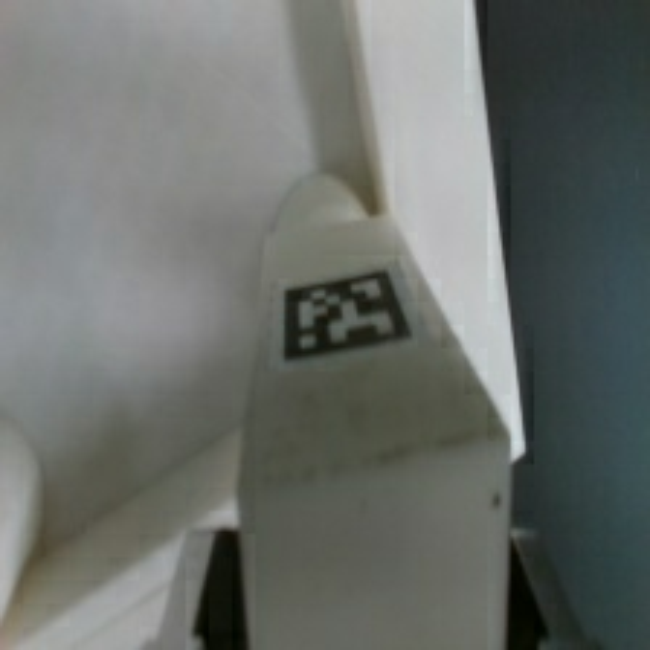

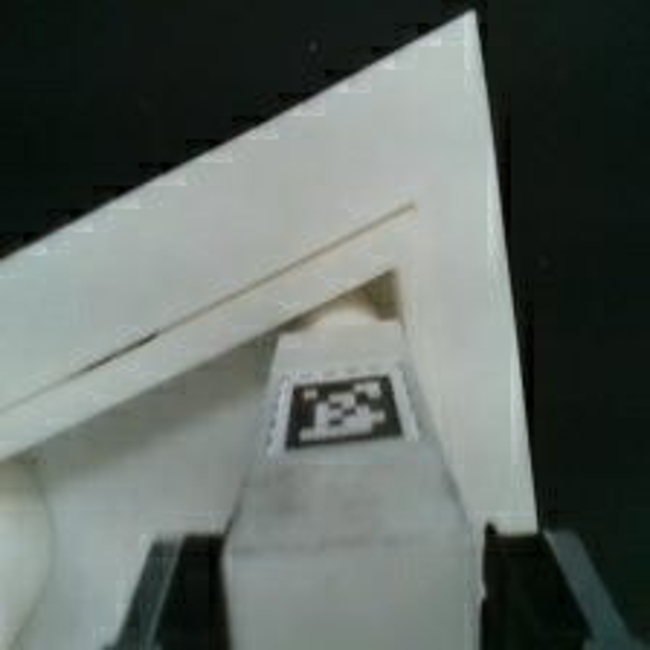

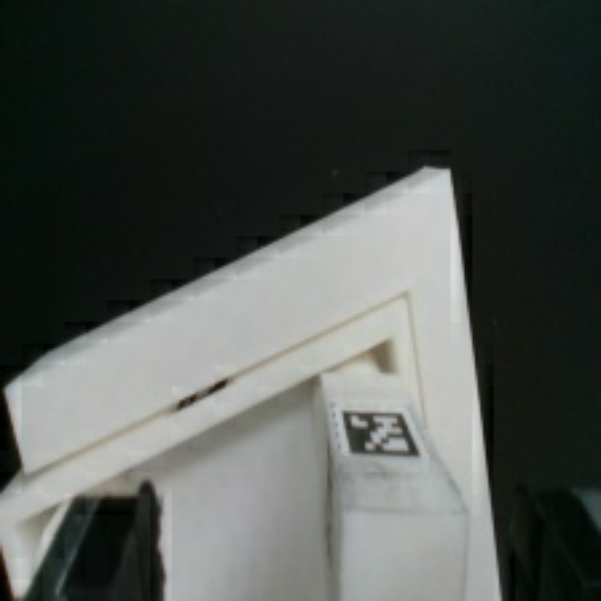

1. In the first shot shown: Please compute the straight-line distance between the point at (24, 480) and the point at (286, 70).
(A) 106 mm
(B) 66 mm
A
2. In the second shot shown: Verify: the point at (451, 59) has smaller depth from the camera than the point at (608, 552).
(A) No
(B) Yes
B
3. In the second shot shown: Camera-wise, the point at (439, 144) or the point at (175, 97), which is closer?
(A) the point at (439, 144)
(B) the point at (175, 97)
A
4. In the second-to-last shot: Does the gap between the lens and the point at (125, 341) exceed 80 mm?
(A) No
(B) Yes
B
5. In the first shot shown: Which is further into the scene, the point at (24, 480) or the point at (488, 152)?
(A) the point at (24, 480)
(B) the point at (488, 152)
A
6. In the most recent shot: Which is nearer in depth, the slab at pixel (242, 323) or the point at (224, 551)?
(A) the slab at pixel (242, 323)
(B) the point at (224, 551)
A
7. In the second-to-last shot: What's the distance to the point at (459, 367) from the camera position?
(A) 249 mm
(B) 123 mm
B
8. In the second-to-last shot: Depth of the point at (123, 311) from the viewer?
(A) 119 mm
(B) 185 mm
A
